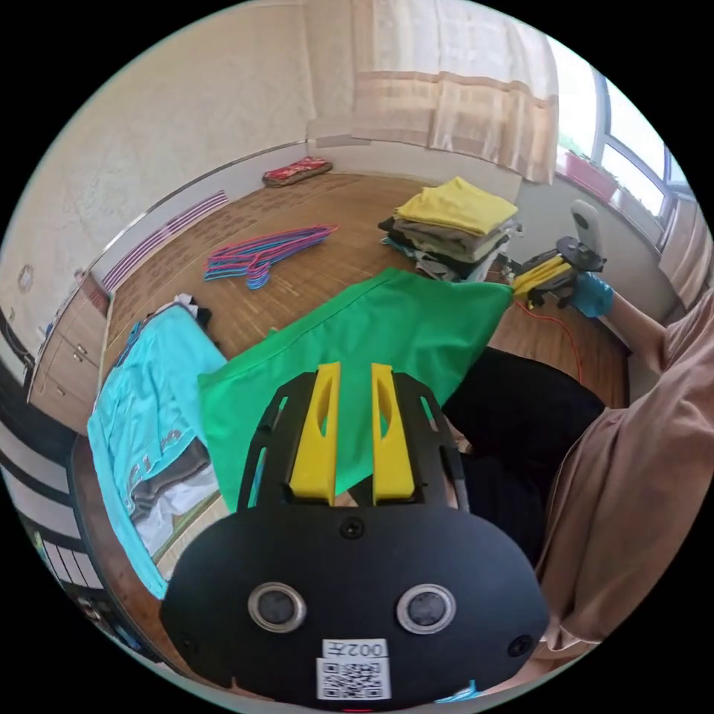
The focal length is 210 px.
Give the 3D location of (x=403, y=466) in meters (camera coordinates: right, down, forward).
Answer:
(0.015, 0.036, 0.067)

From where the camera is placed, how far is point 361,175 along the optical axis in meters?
1.236

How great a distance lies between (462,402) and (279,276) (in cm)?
59.0

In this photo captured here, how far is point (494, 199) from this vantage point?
0.451 m

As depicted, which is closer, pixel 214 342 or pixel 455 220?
pixel 455 220

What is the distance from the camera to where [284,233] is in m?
0.623

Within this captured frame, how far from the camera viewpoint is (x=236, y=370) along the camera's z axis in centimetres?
35.5

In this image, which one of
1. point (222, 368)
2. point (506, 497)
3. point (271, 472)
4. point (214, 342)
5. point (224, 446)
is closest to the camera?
point (271, 472)

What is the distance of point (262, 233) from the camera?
79.8 centimetres

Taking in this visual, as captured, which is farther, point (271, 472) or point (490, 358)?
point (490, 358)

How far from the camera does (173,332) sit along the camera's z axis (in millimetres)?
399

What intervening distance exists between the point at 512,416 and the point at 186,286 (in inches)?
42.97

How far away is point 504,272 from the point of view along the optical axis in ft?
4.215

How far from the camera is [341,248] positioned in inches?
25.00

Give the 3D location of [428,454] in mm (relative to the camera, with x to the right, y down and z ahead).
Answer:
(24, 33, 71)

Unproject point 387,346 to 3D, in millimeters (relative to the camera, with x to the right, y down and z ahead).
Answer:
(46, -29, 372)

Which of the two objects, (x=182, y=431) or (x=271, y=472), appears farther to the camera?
(x=182, y=431)

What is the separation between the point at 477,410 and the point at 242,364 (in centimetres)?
43.4

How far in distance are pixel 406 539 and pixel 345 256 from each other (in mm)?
681

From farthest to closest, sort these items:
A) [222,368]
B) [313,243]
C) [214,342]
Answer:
[313,243] → [214,342] → [222,368]

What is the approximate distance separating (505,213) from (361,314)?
20.26 inches

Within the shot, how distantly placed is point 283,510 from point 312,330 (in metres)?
0.376

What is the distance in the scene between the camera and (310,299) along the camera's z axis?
506mm
